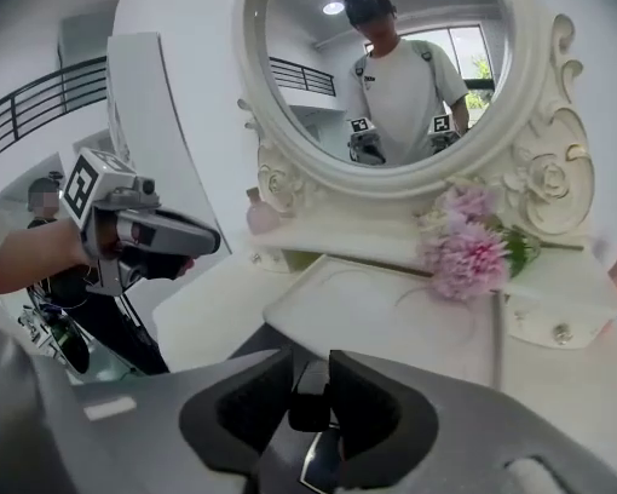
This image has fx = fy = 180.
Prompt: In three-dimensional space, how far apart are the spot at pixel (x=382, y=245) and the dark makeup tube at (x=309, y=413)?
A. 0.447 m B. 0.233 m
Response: B. 0.233 m

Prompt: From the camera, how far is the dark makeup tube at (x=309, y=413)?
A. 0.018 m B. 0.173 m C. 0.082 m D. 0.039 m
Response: C. 0.082 m

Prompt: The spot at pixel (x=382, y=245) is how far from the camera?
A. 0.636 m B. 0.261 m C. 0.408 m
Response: B. 0.261 m

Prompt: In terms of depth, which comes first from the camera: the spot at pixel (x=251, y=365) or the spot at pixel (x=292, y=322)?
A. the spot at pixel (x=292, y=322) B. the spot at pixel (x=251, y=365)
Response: B. the spot at pixel (x=251, y=365)

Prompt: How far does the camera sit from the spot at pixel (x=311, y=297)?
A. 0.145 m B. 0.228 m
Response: B. 0.228 m

